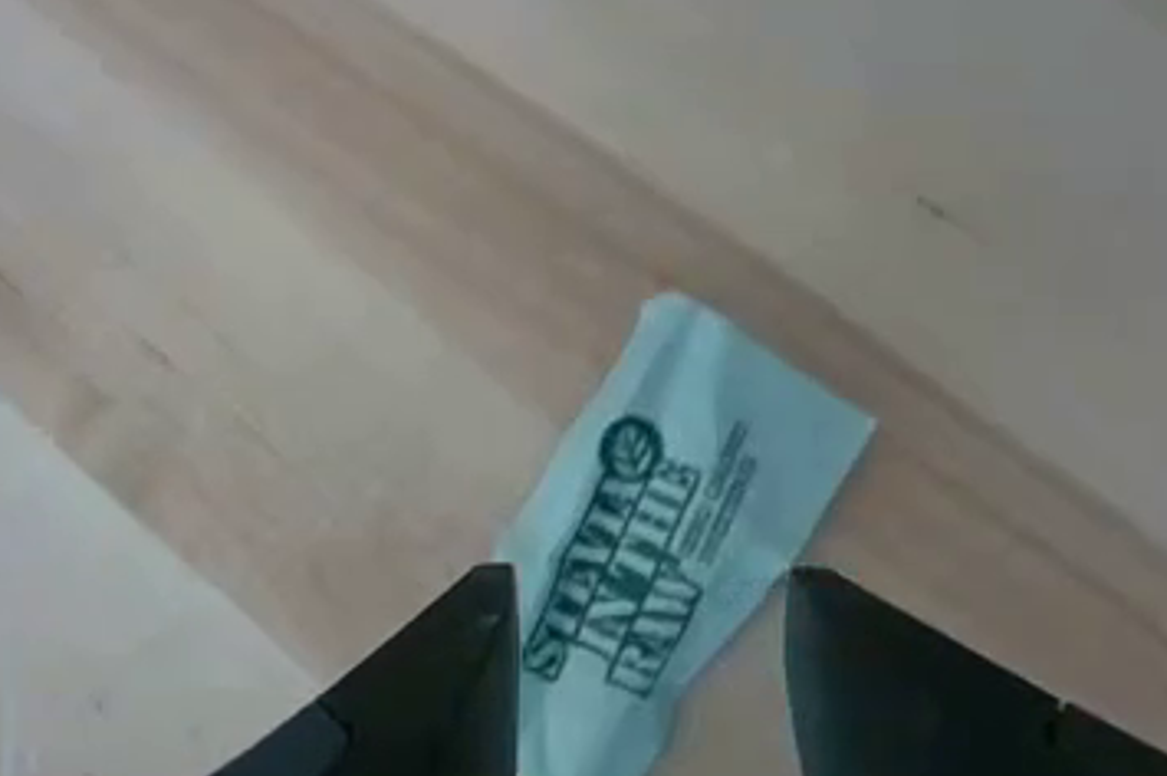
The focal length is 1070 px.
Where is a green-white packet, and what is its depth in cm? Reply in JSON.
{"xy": [714, 445], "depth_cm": 13.1}
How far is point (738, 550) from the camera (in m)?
0.13
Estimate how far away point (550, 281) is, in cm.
13.9
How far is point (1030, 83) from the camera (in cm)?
13.8
